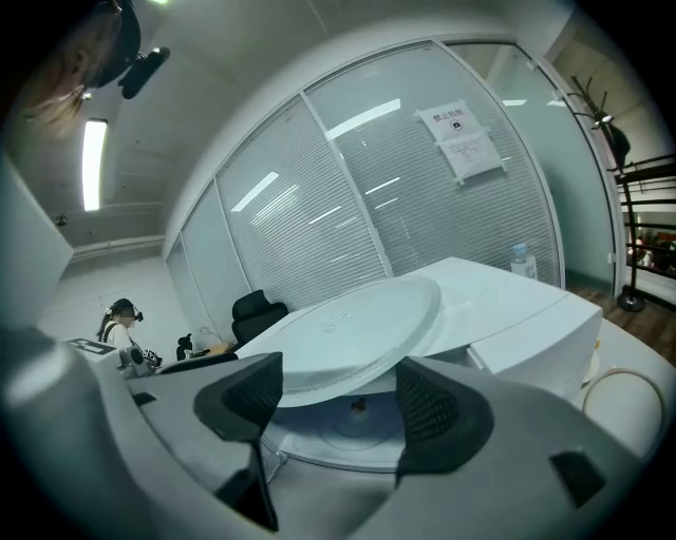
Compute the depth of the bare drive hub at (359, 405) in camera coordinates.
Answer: Close to 28.5 centimetres.
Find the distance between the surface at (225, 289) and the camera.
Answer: The surface at (225, 289) sits about 135.4 centimetres away.
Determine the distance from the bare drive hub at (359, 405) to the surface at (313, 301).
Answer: It comes to 78.8 centimetres.
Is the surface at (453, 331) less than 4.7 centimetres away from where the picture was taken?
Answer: No.
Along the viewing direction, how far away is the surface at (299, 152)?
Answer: Roughly 84.4 centimetres.
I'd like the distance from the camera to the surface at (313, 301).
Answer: The depth is 103.6 centimetres.
